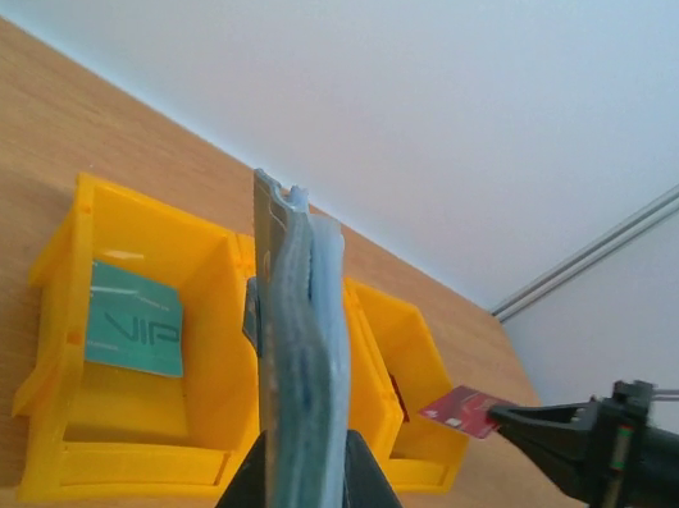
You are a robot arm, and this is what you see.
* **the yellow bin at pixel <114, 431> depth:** 29.7 centimetres
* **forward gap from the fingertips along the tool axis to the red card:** 24.6 centimetres
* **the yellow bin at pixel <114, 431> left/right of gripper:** left
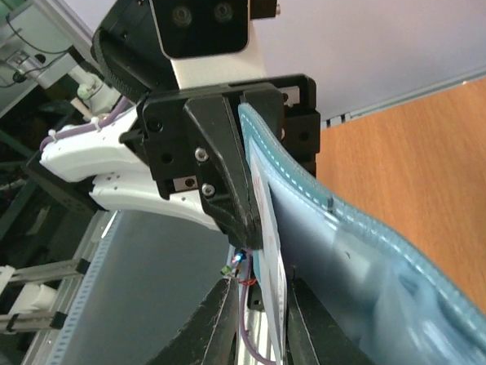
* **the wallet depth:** 5.6 centimetres
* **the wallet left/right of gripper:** right
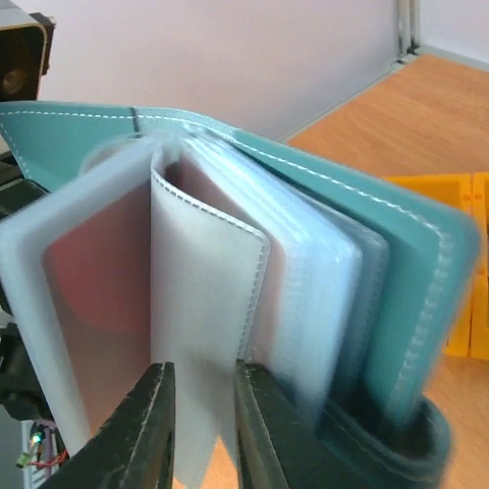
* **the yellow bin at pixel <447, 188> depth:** 41.5 centimetres
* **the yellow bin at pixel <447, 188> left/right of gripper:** right
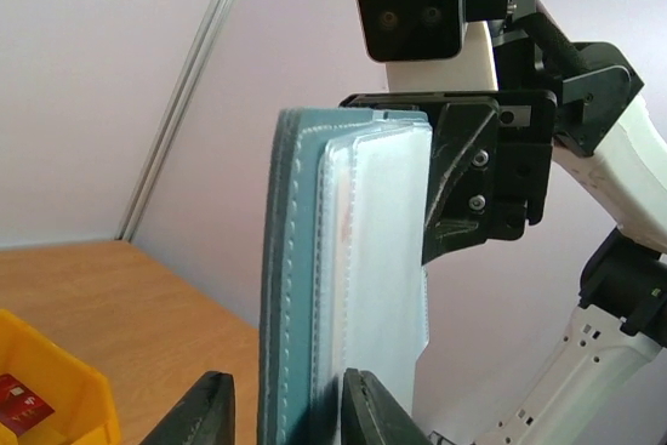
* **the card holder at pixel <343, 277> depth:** 9.4 centimetres
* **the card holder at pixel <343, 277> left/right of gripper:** right
